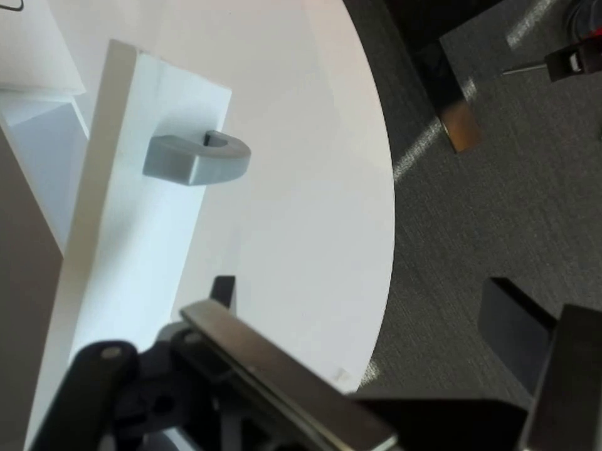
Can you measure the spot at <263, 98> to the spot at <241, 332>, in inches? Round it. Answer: 15
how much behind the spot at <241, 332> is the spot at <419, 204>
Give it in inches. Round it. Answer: 45
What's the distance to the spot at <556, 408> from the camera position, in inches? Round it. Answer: 3
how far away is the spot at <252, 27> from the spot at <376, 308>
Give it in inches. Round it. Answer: 13
